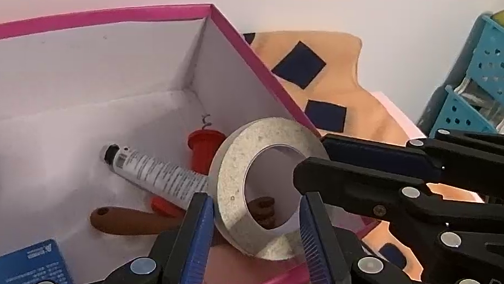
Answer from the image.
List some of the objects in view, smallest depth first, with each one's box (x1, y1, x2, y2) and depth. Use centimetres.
brown wooden handle: [90, 207, 182, 236], 22.3 cm
white tube: [105, 146, 208, 209], 25.2 cm
red corkscrew: [150, 129, 227, 218], 29.1 cm

